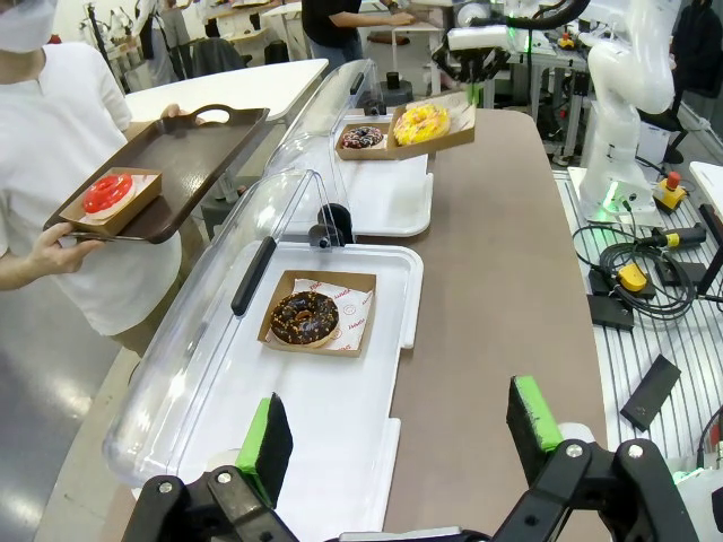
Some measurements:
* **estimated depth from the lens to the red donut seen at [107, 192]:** 18 inches
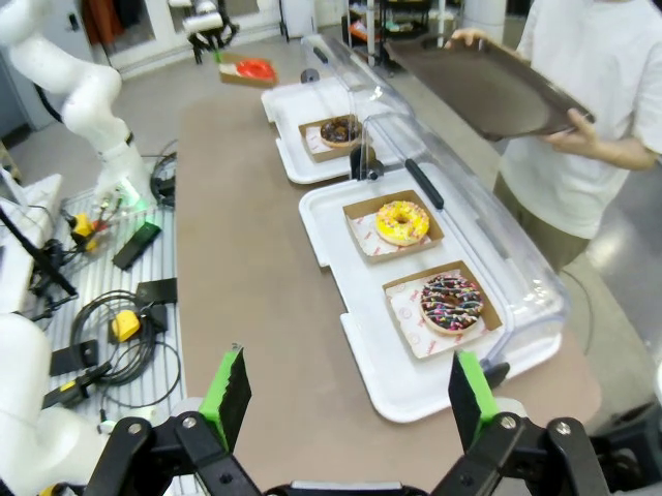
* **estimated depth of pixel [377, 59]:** 120 inches
